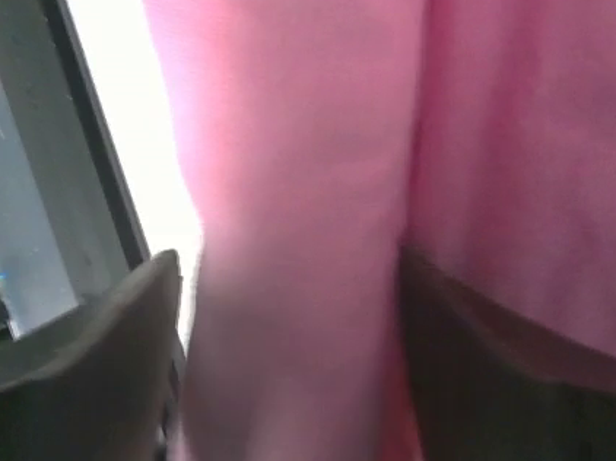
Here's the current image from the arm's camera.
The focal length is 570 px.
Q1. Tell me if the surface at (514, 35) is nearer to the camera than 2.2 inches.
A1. No.

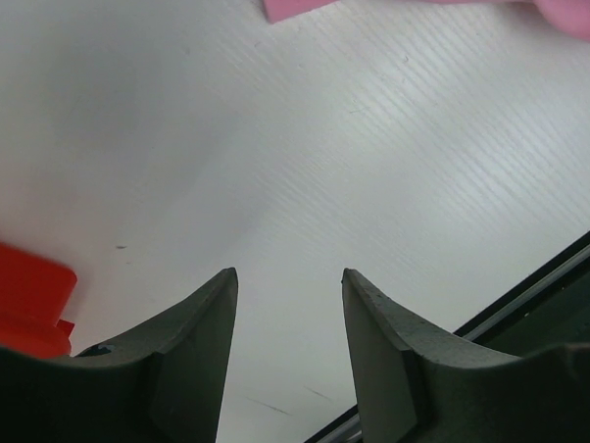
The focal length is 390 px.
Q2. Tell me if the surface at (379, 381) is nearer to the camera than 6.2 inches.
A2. Yes.

